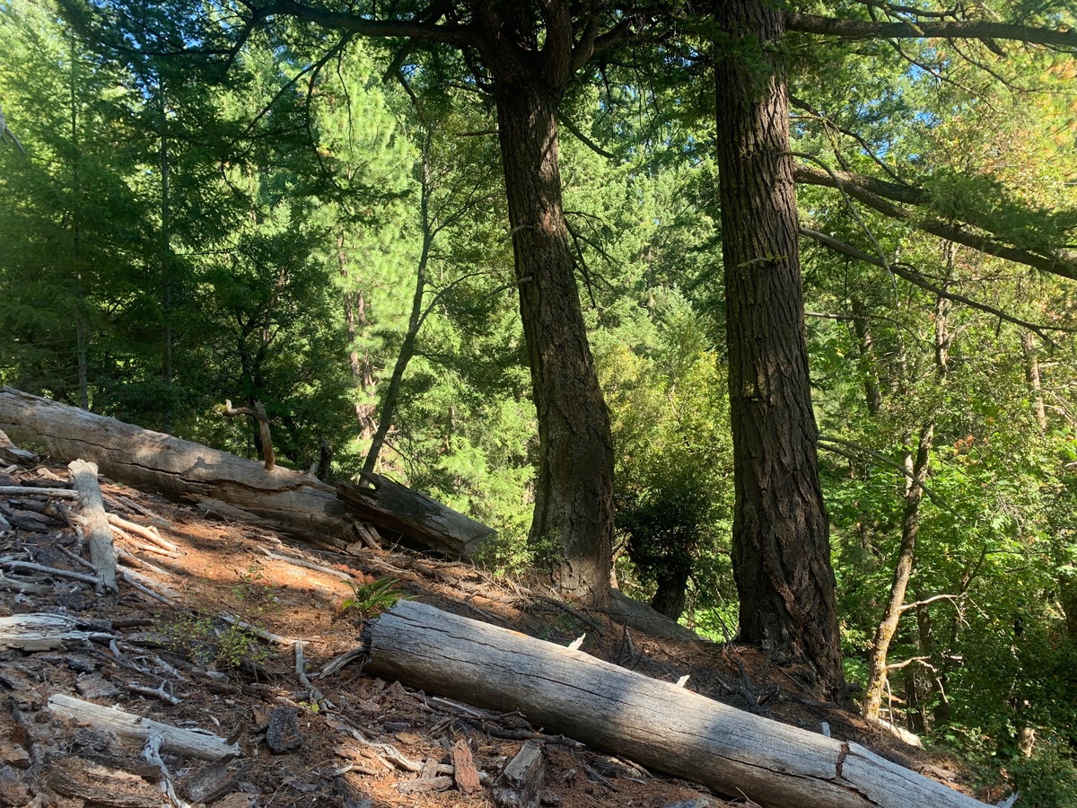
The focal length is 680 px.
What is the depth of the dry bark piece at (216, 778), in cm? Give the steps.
Edges: (184, 796), (243, 764)
True size ≈ 22.0 cm
Apparent size = √((243 − 184)² + (796 − 764)²) = 67 px
Depth = focal length × true size / apparent size = 680 × 22.0 / 67 = 223.3 cm
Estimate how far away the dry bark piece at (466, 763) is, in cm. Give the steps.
Edges: (455, 742), (472, 794)
True size ≈ 21.4 cm
Apparent size = √((472 − 455)² + (794 − 742)²) = 55 px
Depth = focal length × true size / apparent size = 680 × 21.4 / 55 = 264.6 cm
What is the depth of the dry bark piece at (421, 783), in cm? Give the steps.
Edges: (396, 787), (453, 782)
True size ≈ 21.6 cm
Apparent size = √((453 − 396)² + (787 − 782)²) = 57 px
Depth = focal length × true size / apparent size = 680 × 21.6 / 57 = 257.7 cm
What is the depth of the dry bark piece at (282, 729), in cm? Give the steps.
Edges: (281, 705), (281, 753)
True size ≈ 18.2 cm
Apparent size = 753 − 705 = 48 px
Depth = focal length × true size / apparent size = 680 × 18.2 / 48 = 257.8 cm
